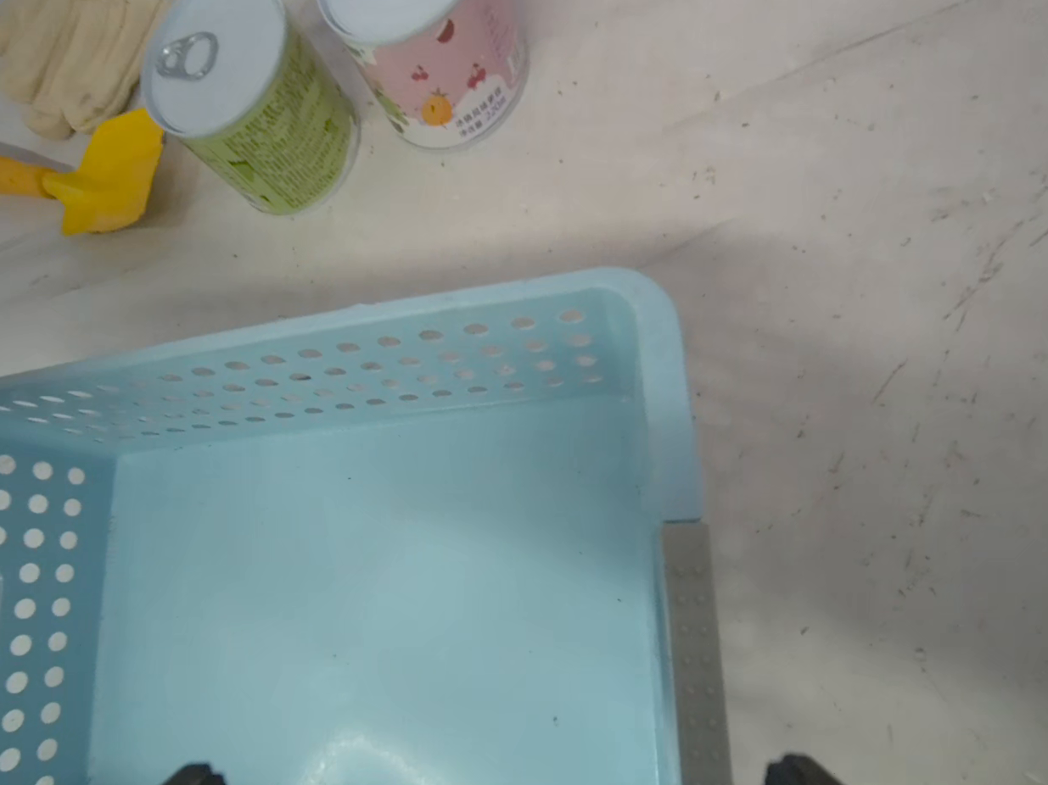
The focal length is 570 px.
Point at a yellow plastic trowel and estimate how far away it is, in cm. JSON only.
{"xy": [99, 192], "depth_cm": 33.9}
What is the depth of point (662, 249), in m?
0.236
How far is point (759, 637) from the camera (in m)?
0.204
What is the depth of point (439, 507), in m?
0.246
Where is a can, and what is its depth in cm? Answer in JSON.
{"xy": [428, 30], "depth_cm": 21.6}
